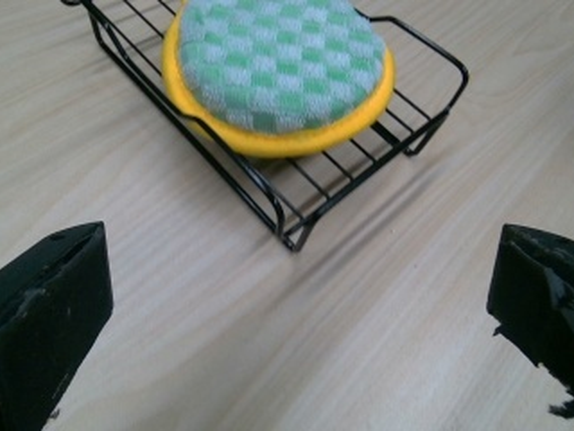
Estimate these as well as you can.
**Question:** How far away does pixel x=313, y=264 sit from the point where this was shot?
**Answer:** 20.7 cm

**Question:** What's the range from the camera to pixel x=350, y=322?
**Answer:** 19.6 cm

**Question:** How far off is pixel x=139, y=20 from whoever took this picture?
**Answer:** 27.4 cm

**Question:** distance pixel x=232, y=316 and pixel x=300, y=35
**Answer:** 14.2 cm

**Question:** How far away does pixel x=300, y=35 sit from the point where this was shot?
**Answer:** 19.2 cm

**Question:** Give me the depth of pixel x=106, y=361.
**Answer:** 16.7 cm

